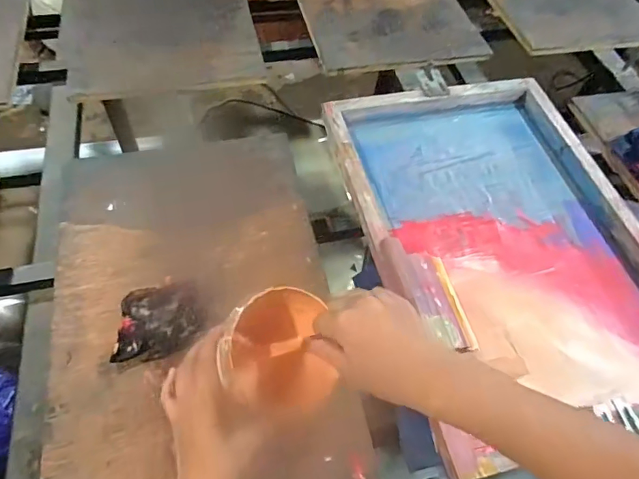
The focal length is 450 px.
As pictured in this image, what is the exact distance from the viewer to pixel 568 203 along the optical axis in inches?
31.20

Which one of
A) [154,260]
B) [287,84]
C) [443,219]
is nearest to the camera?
[154,260]

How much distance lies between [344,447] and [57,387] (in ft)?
1.27

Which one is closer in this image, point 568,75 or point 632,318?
point 632,318

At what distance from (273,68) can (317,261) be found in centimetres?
189.8

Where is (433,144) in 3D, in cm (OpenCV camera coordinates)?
(21.9, -18.4, 87.5)

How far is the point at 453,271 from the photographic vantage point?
74.8 centimetres

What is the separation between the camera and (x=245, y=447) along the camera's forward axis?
452 millimetres

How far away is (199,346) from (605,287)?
25.13 inches

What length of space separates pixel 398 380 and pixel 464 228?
0.47m

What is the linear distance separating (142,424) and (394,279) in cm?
39.2

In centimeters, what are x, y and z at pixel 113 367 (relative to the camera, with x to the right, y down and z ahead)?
(-27.8, 17.3, 60.2)

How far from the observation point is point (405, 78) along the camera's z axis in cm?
96.2

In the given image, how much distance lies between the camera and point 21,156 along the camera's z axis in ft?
7.08

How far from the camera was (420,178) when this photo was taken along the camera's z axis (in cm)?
83.4

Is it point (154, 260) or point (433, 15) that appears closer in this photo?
point (154, 260)

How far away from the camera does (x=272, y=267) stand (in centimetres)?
70.9

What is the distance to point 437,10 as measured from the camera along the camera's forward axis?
1138 mm

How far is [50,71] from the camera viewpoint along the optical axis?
3.399 ft

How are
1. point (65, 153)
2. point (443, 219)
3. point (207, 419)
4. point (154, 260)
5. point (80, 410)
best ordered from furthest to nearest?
point (65, 153) > point (443, 219) > point (154, 260) > point (80, 410) > point (207, 419)

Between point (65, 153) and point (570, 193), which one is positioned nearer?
point (570, 193)

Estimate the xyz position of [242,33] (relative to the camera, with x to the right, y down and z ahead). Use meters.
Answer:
(-0.199, -0.528, 1.142)

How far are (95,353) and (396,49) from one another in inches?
35.72
